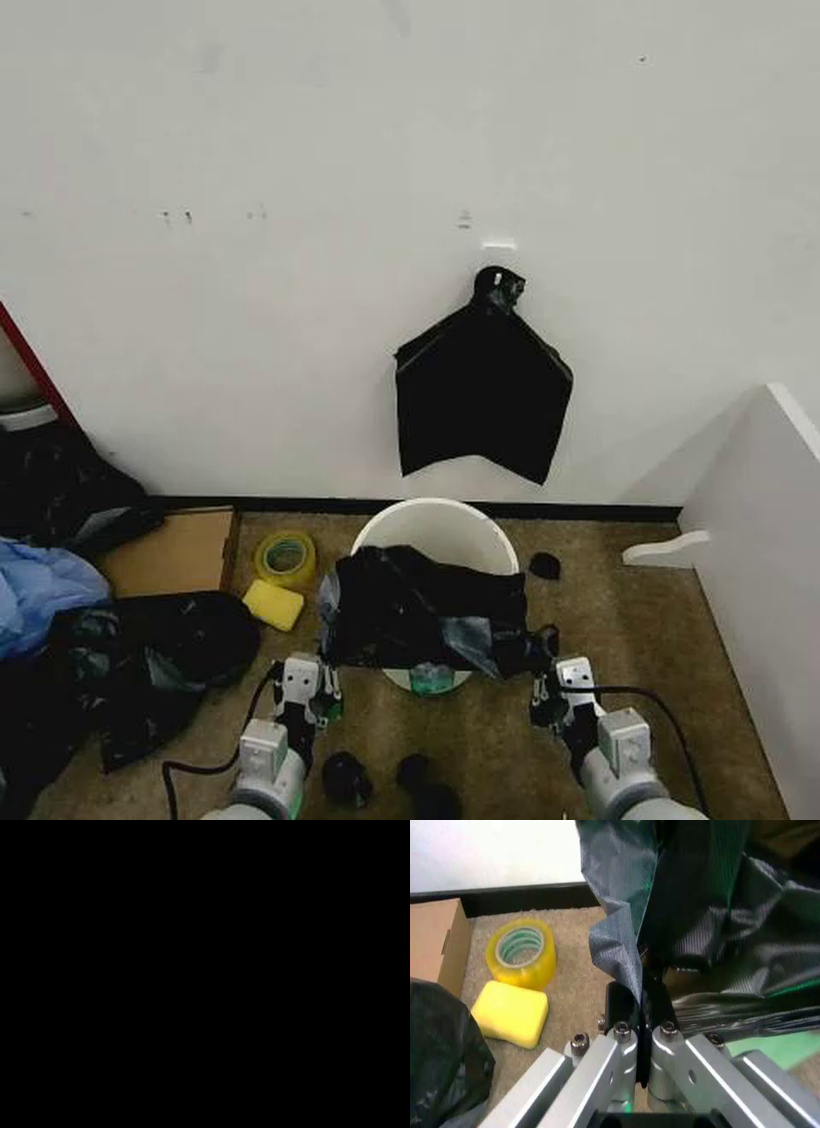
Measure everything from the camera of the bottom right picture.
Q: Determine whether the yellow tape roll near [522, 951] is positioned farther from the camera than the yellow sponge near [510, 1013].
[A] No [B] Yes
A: B
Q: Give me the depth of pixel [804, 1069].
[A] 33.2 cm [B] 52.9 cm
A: A
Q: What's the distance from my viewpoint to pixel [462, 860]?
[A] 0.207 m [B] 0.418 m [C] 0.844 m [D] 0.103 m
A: B
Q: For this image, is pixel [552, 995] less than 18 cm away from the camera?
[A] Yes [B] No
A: B
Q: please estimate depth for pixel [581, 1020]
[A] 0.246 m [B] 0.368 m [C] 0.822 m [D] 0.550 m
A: B
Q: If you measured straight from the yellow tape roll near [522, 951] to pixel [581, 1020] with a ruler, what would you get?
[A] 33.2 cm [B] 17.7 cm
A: B
